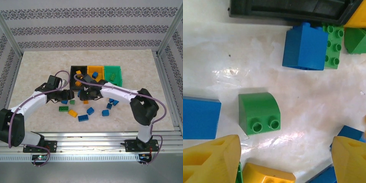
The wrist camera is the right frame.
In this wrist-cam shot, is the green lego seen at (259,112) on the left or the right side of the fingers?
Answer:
It's left for the green lego seen at (259,112).
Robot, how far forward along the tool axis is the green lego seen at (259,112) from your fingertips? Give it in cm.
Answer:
Something like 4.8 centimeters.
